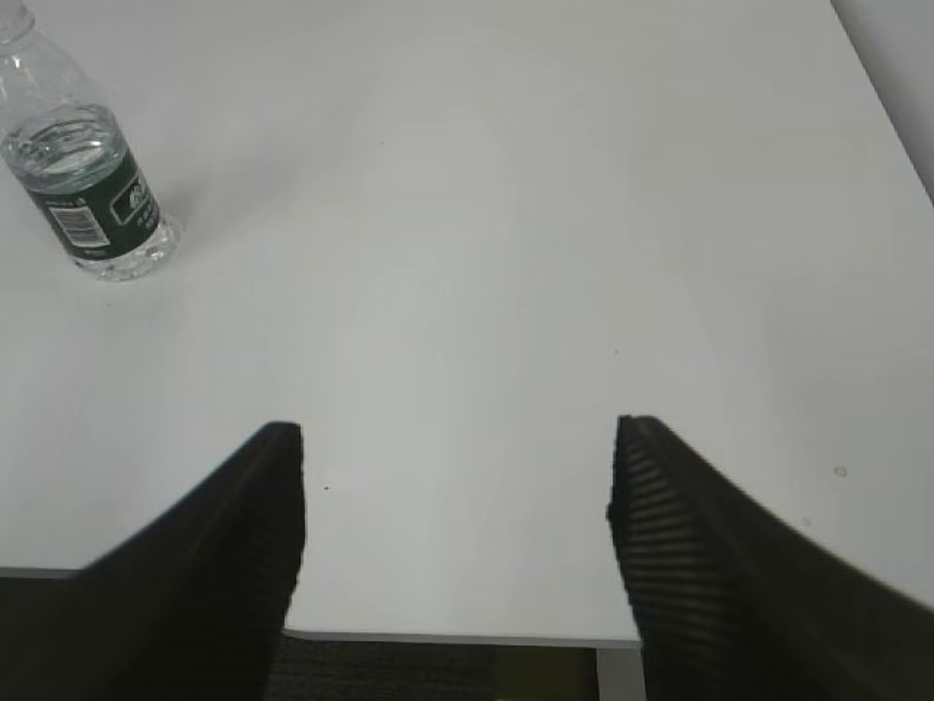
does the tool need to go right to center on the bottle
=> no
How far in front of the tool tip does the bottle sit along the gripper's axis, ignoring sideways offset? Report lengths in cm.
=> 28.3 cm
